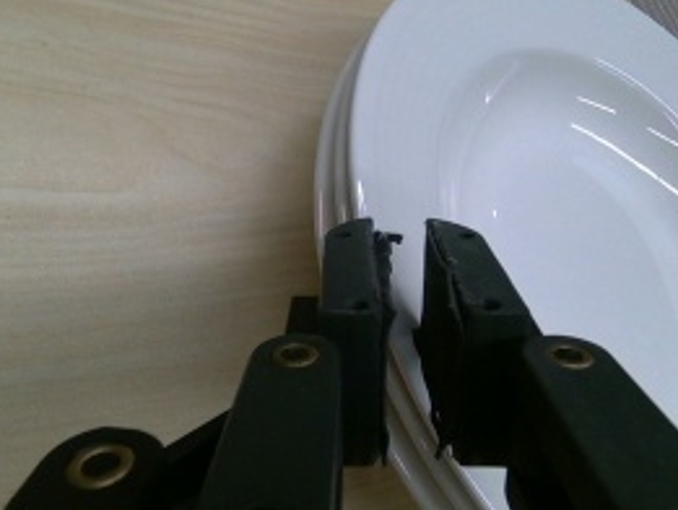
Prompt: The spot at 570,232 is how far from the camera?
Response: 0.198 meters

Prompt: Now find how far the spot at 528,152 is from the spot at 570,232.
Response: 0.032 meters

Prompt: From this vantage point, how far off is the spot at 375,201?
Response: 0.124 meters

Prompt: Is the spot at 650,81 or the spot at 81,368 the nearer one?
Response: the spot at 81,368

Prompt: Farther one, the spot at 539,399 or the spot at 528,152?
Response: the spot at 528,152

Prompt: What depth does the camera see the spot at 357,204 at?
Response: 0.120 meters

